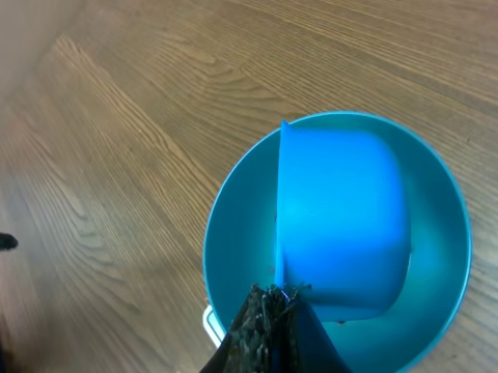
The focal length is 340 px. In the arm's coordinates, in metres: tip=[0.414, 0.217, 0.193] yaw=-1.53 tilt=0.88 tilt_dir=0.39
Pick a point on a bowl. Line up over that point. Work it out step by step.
Bowl: pixel (399, 335)
Going straight down, the gripper lands at: (374, 315)
Offset right in the picture ≈ 0.018 m
Offset up in the picture ≈ -0.012 m
Picture right, in the arm's axes = (cos(yaw), sin(yaw)) = (cos(-1.53), sin(-1.53)) = (0.041, -0.999)
Picture up, in the arm's axes = (-sin(yaw), cos(yaw)) = (0.999, 0.041)
Move = offset right * picture right + offset up * picture up = 0.018 * (0.041, -0.999) + (-0.012) * (0.999, 0.041) = (-0.011, -0.018) m
Target = tip + move = (0.414, 0.217) + (-0.011, -0.018) = (0.403, 0.199) m
Length of the move = sqrt((-0.011)^2 + (-0.018)^2) = 0.021 m
Lined up to begin with (within 0.02 m)? 0.021 >= 0.02, so no
